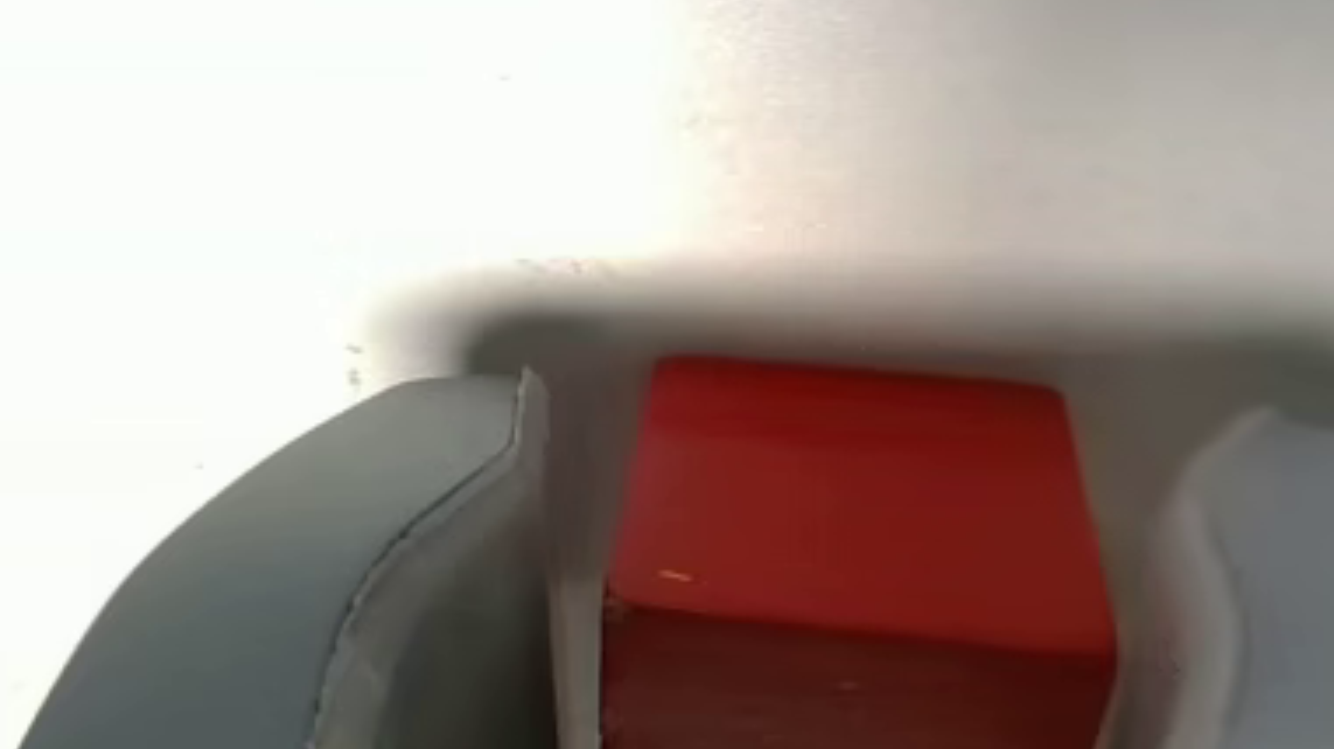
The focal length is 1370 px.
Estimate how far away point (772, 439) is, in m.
0.127
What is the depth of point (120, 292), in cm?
14.8
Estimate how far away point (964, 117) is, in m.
0.120
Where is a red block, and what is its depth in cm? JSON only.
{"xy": [856, 617], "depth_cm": 10.9}
